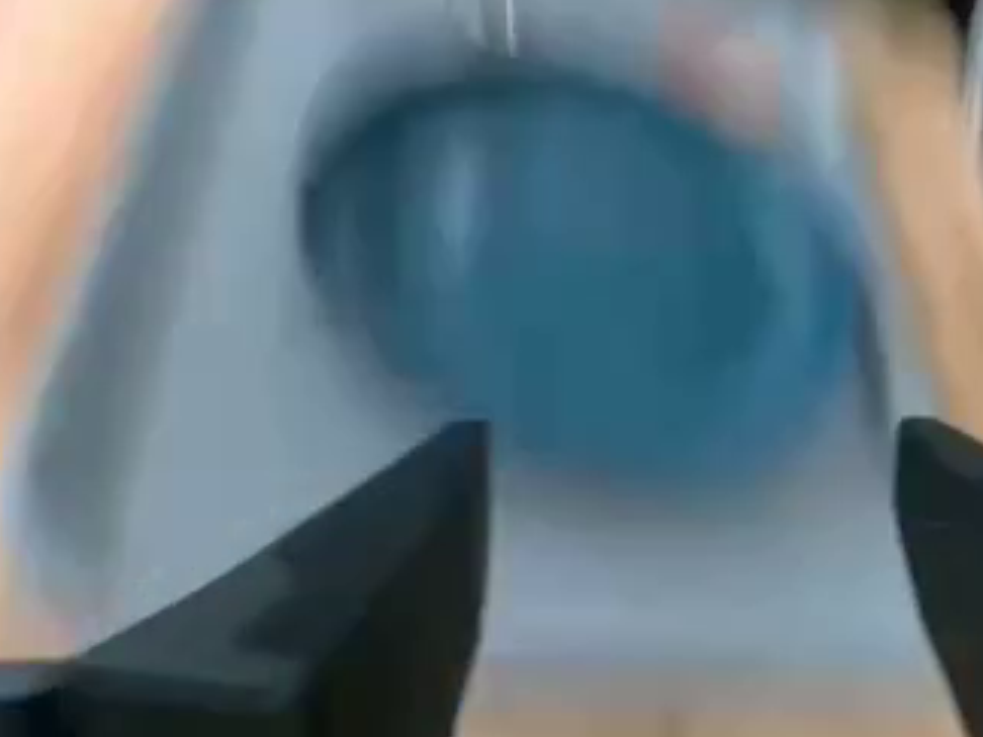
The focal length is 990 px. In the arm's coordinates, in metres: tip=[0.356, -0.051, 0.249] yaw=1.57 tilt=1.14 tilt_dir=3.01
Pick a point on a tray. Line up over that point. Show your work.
Tray: at (159, 377)
Going straight down, the gripper lands: below the picture
Error right in the picture ≈ -0.129 m
Error up in the picture ≈ 0.179 m
Picture right, in the arm's axes = (cos(yaw), sin(yaw)) = (cos(1.57), sin(1.57)) = (0.001, 1.000)
Picture up, in the arm's axes = (-sin(yaw), cos(yaw)) = (-1.000, 0.001)
Move = error right × picture right + error up × picture up = -0.129 × (0.001, 1.000) + 0.179 × (-1.000, 0.001) = (-0.179, -0.129) m
Target = tip + move = (0.356, -0.051) + (-0.179, -0.129) = (0.177, -0.180) m
Length of the move = √((-0.179)² + (-0.129)²) = 0.221 m
Lined up before the move (within 0.02 m)? 0.221 ≥ 0.02, so no
